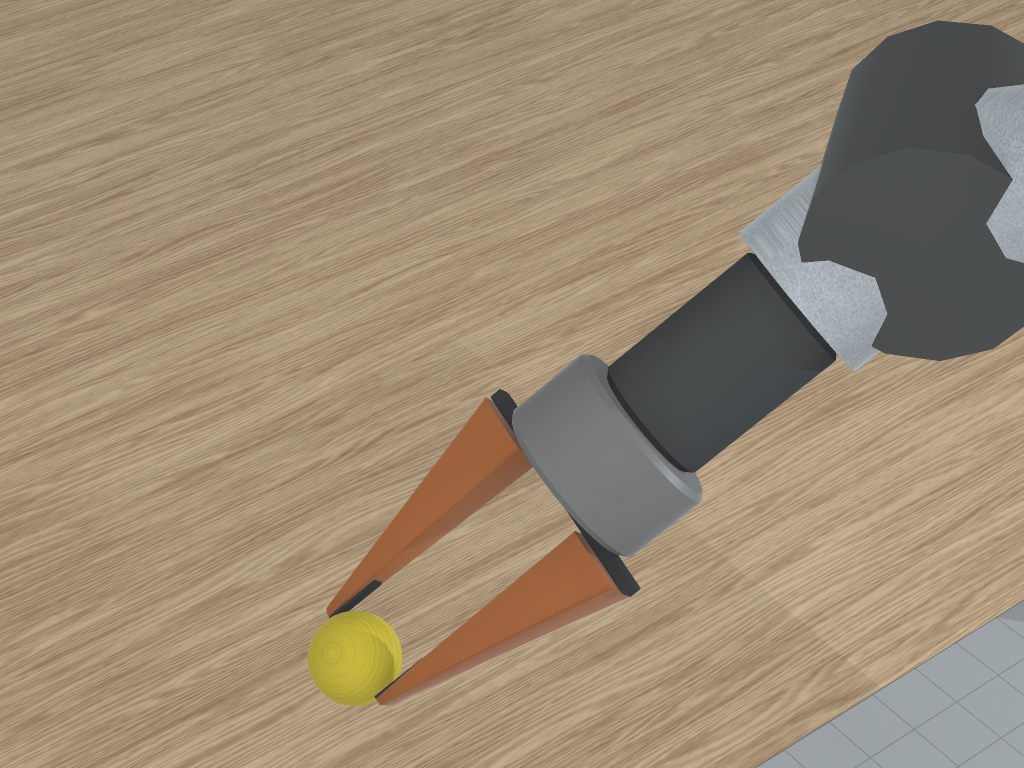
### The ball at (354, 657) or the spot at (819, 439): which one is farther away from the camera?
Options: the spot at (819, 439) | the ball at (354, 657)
the spot at (819, 439)

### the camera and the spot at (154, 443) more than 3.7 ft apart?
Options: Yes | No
Yes

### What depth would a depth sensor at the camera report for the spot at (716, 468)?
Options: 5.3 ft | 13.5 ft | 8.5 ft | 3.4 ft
8.5 ft

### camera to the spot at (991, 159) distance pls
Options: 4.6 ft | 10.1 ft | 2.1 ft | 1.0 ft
2.1 ft

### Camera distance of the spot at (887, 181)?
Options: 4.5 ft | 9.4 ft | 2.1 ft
2.1 ft

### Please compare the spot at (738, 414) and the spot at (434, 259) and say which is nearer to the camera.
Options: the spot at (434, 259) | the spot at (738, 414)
the spot at (738, 414)

